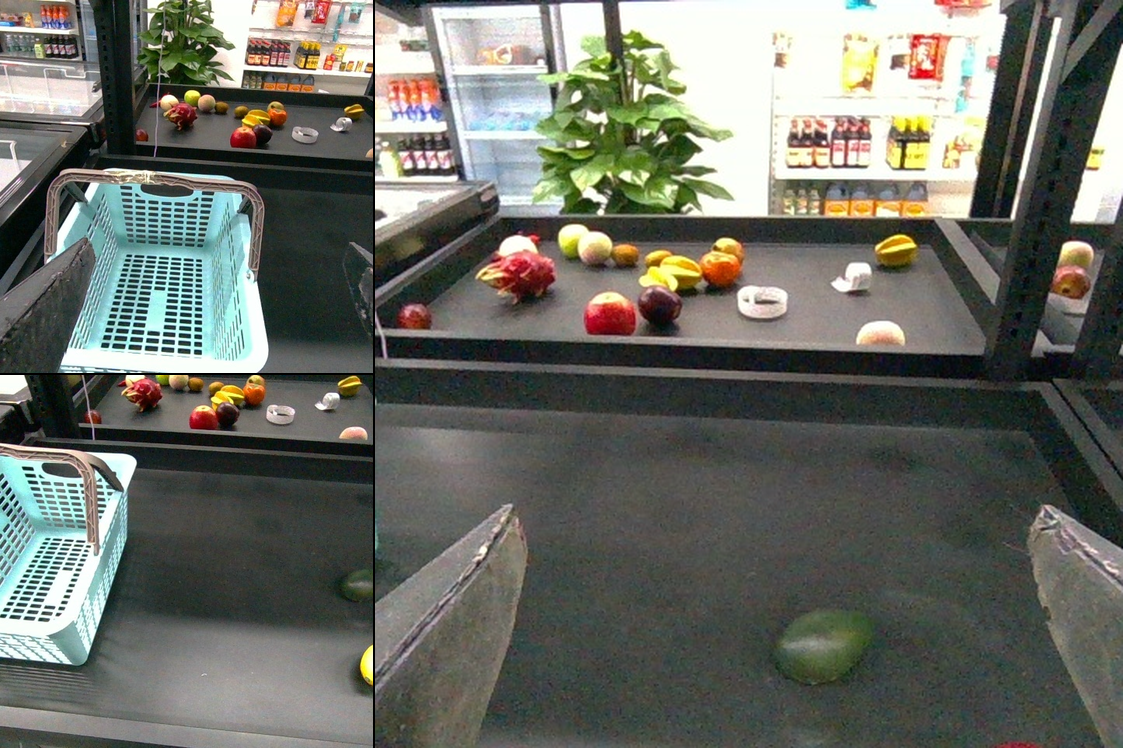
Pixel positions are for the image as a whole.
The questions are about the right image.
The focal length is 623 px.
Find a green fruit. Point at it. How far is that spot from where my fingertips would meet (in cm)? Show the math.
Where the fingertips would meet: at (760, 520), depth: about 10.0 cm
Green fruit: at (824, 642), depth: about 53.4 cm
Ahead = object depth - fingertip depth = 53.4 - 10.0 = 43.4 cm
Right of the fingertips: about 8.9 cm
Down from the fingertips: about 20.3 cm
Straight-line distance = sqrt(ahead^2 + right^2 + down^2) = sqrt(43.4^2 + 8.9^2 + 20.3^2) = 48.7 cm
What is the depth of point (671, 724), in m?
0.513
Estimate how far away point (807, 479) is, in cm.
78.1
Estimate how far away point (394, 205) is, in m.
1.553
